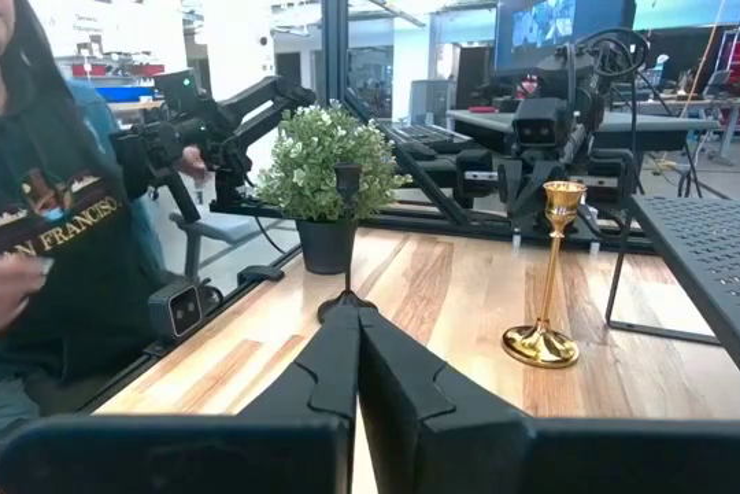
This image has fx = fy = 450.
fingertips to the tall gold holder at pixel [537, 345]:
0.360 meters
tool tip to the short matte black holder at pixel [348, 170] along axis:
0.338 meters
